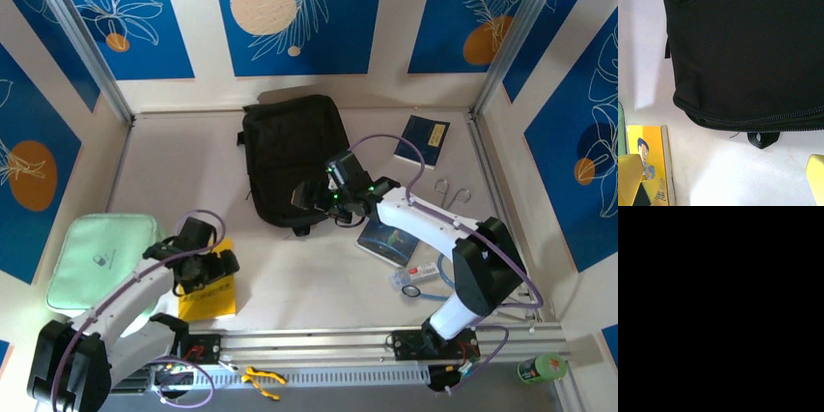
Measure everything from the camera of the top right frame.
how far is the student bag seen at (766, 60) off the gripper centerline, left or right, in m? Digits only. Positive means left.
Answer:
-0.046
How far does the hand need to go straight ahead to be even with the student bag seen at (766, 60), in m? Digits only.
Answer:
0.120
